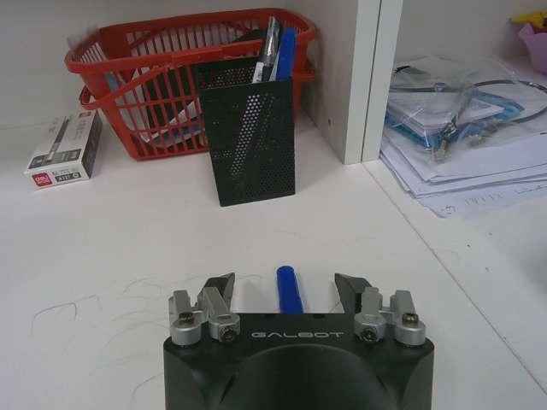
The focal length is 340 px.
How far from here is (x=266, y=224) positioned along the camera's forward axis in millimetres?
290

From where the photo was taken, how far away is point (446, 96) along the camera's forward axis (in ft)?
1.109

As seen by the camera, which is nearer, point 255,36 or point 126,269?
point 126,269

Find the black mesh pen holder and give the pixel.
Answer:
[252, 141]

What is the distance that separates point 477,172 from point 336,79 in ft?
0.526

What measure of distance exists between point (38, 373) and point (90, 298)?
54 millimetres

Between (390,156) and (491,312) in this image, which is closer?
(491,312)

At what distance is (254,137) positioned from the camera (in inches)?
10.71

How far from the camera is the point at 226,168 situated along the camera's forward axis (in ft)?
0.940

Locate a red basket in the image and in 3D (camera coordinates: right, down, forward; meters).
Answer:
[172,60], at (-0.087, -0.131, 0.296)

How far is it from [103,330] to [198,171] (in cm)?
18.9

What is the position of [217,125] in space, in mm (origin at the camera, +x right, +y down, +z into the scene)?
(-41, -64, 260)

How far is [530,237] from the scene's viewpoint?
25.9 centimetres

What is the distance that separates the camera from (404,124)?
341 millimetres

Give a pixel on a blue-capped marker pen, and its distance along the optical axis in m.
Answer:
[290, 297], 0.214 m

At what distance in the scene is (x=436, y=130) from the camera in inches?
12.97

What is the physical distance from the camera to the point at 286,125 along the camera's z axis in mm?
271

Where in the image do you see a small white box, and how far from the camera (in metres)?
(64,145), 0.379 metres

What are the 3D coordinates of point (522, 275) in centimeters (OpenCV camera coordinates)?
(17.7, 4.8, 23.3)

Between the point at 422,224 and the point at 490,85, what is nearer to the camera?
the point at 422,224

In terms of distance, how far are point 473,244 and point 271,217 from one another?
0.532ft
